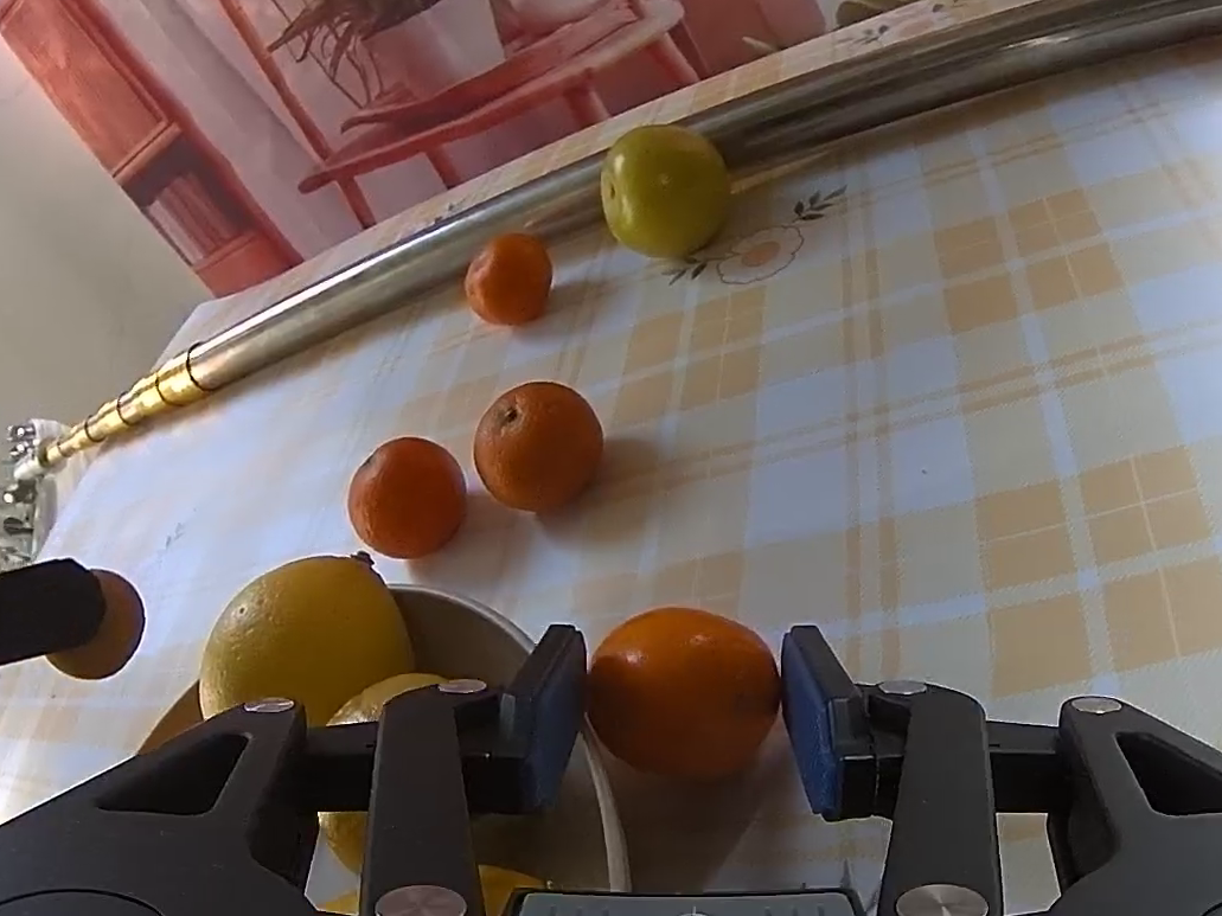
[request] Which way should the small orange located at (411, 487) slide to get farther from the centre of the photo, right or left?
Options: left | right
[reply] left
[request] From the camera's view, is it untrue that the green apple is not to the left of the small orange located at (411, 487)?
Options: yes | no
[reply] no
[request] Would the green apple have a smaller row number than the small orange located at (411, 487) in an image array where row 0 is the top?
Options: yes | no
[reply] yes
